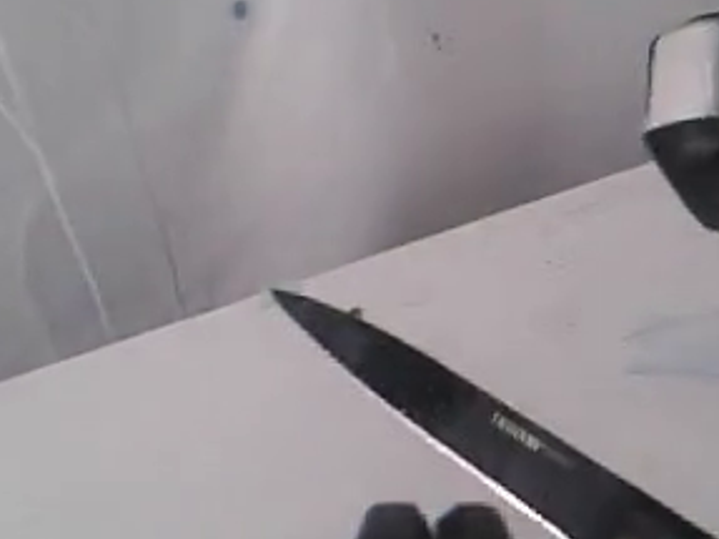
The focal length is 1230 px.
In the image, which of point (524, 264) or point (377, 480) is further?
point (524, 264)

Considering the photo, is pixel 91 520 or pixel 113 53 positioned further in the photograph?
pixel 113 53

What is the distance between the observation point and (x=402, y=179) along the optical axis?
78.9cm

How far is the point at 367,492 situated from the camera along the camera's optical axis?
57.3cm

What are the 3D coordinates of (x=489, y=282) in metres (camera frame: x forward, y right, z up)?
(0.737, 0.078, -0.008)

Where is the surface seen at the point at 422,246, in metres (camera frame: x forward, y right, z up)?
(0.798, 0.041, 0.015)

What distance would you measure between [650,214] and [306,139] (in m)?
0.222

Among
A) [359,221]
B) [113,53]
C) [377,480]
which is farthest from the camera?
[359,221]

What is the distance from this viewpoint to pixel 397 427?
2.016ft

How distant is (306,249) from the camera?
790 mm

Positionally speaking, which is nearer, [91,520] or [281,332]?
[91,520]

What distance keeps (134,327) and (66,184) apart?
0.105 metres

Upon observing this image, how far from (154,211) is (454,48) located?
20.8cm

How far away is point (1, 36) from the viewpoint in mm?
663

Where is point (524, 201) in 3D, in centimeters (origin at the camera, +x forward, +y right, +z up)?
(82.9, 11.2, 4.6)

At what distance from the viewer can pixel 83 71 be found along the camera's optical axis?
27.06 inches

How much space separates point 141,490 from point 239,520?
0.064 m

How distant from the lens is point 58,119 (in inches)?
27.33

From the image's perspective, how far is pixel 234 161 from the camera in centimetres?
74.2

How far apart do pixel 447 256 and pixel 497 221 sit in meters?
0.055

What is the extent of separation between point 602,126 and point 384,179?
0.158 m

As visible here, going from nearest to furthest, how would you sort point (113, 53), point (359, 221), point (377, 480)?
point (377, 480) < point (113, 53) < point (359, 221)

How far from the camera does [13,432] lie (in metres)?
0.684
